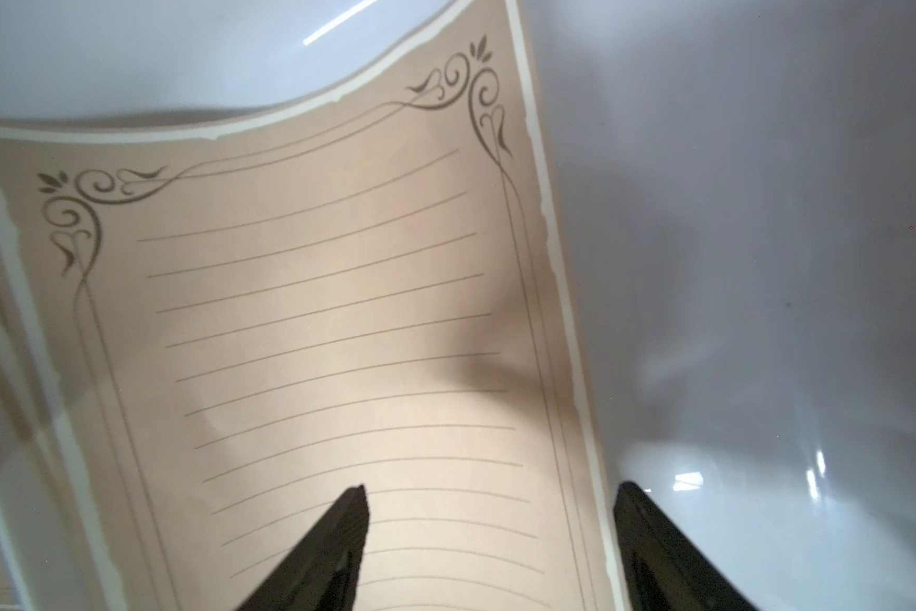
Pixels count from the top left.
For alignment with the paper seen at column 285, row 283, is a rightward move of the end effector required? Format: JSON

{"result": false}

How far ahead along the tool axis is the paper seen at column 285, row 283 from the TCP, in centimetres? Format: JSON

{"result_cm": 6}

